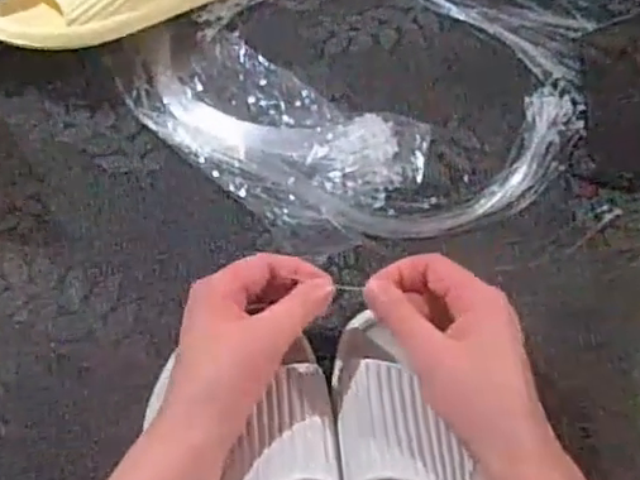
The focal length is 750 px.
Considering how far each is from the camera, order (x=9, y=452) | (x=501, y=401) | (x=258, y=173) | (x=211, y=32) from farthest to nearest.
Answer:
(x=211, y=32), (x=258, y=173), (x=9, y=452), (x=501, y=401)

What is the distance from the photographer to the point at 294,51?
26.62 inches

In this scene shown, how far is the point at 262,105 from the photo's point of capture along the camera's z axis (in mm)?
634

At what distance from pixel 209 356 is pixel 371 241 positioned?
196mm

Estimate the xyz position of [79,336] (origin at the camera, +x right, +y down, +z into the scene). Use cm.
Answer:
(-17.1, 6.8, 52.1)

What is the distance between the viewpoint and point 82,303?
0.53 metres

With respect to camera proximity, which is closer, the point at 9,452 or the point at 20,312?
the point at 9,452

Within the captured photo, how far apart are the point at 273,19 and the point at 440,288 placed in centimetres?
35.3

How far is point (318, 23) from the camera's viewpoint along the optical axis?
69.8cm

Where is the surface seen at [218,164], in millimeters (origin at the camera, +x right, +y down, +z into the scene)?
(-80, -59, 576)

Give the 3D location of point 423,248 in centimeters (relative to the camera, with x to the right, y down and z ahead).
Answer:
(7.5, 0.5, 57.9)

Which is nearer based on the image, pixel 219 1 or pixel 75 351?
pixel 75 351

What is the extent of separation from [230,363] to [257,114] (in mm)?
269

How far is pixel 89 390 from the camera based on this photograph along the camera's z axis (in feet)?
1.66

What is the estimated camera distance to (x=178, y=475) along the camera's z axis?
399mm

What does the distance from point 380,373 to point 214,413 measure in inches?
4.18

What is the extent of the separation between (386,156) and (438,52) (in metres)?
0.15

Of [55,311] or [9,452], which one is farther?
[55,311]

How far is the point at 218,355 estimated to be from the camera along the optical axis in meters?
0.42

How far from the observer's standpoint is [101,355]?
51.9 cm

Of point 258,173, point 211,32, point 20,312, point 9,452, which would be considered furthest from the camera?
point 211,32

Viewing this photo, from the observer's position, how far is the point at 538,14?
717mm

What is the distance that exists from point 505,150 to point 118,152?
31.5cm
